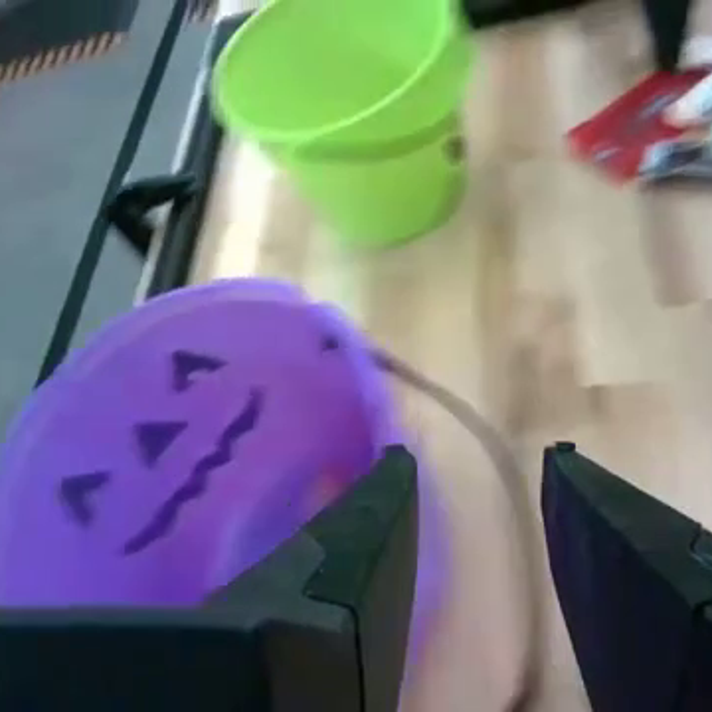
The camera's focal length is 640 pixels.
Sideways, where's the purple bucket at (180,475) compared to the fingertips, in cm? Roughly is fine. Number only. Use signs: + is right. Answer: -14
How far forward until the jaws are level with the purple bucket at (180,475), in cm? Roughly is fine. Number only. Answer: 20
